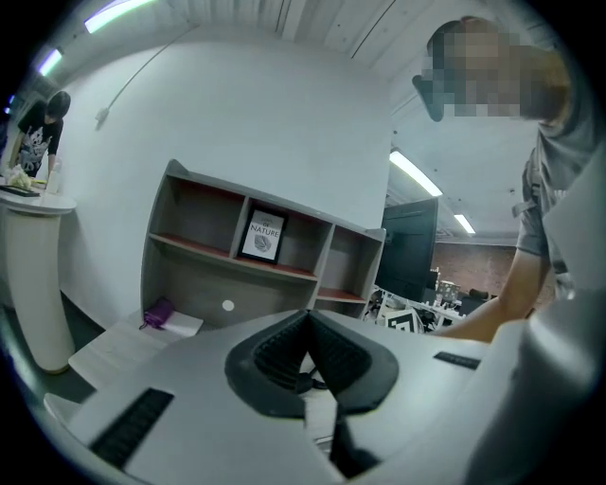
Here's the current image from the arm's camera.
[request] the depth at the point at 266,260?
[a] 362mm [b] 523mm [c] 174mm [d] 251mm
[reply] b
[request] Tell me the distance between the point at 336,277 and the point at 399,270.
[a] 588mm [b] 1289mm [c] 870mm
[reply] a
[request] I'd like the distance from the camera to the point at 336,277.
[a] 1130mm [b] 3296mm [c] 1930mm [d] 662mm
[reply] d
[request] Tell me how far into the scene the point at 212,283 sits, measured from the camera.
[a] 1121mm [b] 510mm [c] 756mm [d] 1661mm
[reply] b
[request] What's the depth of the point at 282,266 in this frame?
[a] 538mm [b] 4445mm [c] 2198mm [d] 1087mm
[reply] a
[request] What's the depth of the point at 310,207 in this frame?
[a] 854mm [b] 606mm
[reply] b
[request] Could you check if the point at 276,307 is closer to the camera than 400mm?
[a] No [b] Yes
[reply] a
